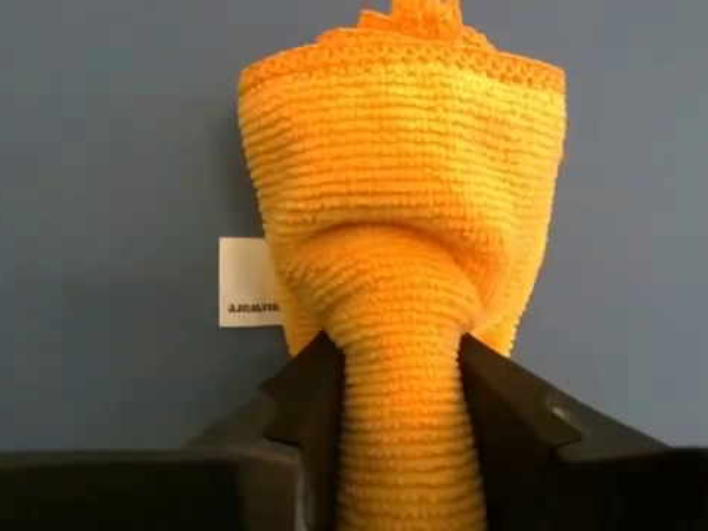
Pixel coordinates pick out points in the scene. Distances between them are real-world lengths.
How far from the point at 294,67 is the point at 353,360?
55 mm

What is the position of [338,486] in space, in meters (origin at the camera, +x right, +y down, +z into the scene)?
(-0.003, 0.037, 0.079)

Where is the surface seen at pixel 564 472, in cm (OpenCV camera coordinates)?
(2.5, 2.4, 5.5)

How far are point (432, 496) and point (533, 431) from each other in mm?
22

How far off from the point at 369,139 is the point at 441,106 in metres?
0.014

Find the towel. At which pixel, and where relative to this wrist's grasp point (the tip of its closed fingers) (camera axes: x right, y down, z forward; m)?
(400, 252), offset (-0.001, -0.023, -0.024)

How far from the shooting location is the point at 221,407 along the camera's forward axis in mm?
127

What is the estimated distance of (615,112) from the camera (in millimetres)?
148

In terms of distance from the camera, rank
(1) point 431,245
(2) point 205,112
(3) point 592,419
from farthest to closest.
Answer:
(2) point 205,112 → (1) point 431,245 → (3) point 592,419

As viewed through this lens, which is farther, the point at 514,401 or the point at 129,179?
the point at 129,179

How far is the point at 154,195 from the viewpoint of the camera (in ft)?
0.378

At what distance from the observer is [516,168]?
94 mm

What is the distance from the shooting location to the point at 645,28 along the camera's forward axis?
0.154 m

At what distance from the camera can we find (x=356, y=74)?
0.285ft

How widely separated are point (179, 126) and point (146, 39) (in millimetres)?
21

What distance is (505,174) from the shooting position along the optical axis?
0.093 metres

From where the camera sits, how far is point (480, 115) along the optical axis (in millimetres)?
89

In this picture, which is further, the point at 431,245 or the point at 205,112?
the point at 205,112
